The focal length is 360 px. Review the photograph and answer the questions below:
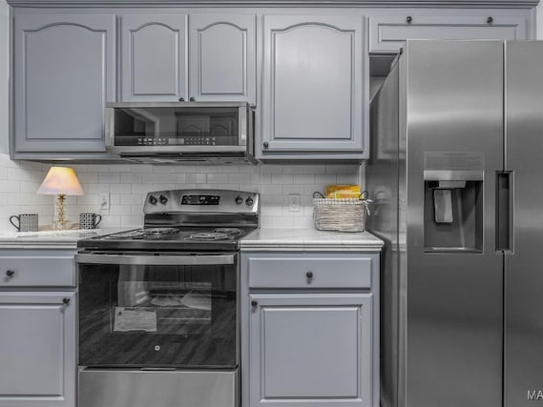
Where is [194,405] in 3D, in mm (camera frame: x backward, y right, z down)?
(-1677, -359, 944)

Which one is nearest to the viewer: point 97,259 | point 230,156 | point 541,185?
point 541,185

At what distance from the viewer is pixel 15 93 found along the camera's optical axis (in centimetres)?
206

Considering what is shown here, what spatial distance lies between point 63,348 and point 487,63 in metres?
2.27

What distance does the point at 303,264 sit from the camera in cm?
169

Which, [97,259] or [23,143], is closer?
[97,259]

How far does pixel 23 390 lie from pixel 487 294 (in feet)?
7.09

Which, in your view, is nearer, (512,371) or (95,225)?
(512,371)

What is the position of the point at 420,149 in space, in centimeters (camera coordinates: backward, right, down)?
(-140, 59, -22)

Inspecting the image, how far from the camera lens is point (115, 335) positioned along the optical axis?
172 centimetres

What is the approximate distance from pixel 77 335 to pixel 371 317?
1409 millimetres

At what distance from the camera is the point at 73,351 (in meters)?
1.75

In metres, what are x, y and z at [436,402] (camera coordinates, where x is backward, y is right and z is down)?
(-1.43, 0.67, 0.81)

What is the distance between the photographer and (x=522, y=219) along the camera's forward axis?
1.40 m

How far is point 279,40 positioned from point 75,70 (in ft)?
3.79

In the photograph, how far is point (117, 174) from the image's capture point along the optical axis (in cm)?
242

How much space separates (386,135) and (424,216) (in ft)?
1.53

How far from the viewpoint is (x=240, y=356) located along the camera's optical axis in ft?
5.60

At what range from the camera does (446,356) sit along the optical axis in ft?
4.66

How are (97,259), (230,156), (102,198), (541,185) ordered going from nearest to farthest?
(541,185) < (97,259) < (230,156) < (102,198)

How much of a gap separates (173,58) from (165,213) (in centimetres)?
93

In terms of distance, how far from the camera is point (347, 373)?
168 cm

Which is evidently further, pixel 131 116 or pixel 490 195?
pixel 131 116
